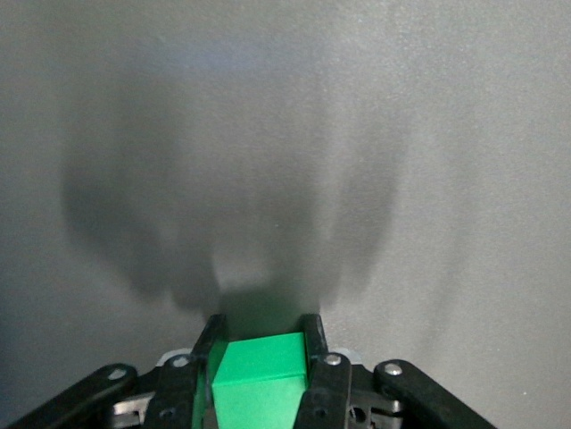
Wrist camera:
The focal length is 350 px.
Give the 3D distance separating the surface at (211, 135) and the surface at (318, 374). Answer: About 9.7 cm
How far is the surface at (124, 113) from where the picture was taken? Answer: About 13.8 cm
How far are the surface at (433, 285) and the surface at (37, 215) from each other? Answer: About 17.4 cm
Is the surface at (47, 183) more in the foreground than the surface at (318, 374)? True or false? Answer: False
What is the distance between the camera and the surface at (37, 215)? Answer: About 14.6 cm
Estimate the camera's range to the surface at (461, 330). Answer: About 15.8 cm
